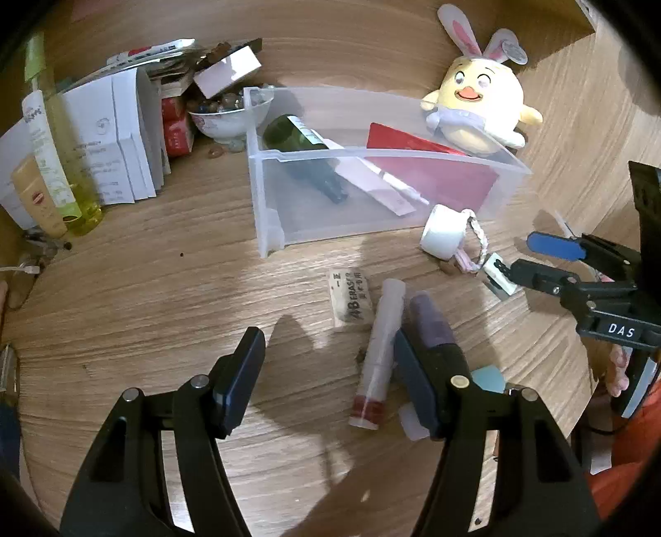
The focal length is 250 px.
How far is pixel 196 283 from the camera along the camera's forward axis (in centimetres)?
15.4

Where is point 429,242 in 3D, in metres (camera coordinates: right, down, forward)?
(0.073, -0.019, 0.178)

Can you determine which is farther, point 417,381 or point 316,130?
point 316,130

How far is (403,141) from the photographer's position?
0.21 m

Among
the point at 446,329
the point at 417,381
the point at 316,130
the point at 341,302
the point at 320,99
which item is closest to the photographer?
the point at 417,381

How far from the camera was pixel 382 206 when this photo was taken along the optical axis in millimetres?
175

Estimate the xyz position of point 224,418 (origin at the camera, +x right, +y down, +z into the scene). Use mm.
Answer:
(-32, 46, 63)

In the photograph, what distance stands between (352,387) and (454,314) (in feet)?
0.29

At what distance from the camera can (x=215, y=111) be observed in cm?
22.1

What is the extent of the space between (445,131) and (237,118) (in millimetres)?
265

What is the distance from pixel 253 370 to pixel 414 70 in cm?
48.3

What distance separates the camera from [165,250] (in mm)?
166

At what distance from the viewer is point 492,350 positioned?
0.15 metres

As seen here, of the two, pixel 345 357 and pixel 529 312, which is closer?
pixel 345 357

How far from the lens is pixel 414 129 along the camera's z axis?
295 millimetres

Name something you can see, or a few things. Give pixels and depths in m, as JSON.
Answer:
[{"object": "purple-capped tube", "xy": [429, 322], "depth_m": 0.129}]

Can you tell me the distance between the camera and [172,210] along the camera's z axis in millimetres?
193
